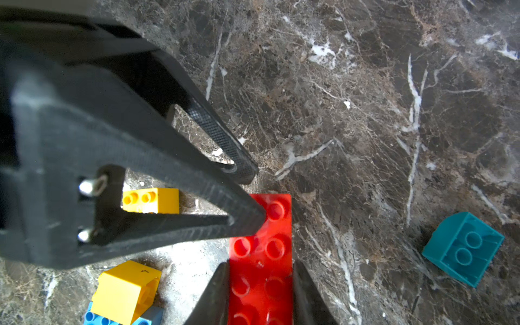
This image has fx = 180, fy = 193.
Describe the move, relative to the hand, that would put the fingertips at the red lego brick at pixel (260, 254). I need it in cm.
0.1 centimeters right, then 1.4 centimeters up, then 0.2 centimeters back
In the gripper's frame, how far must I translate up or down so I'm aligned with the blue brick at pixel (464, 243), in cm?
3.5 centimeters down
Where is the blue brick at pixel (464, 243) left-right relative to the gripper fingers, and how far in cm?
17.6 centimeters right
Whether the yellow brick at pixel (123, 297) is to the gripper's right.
no
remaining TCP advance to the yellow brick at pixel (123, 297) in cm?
3.1 centimeters
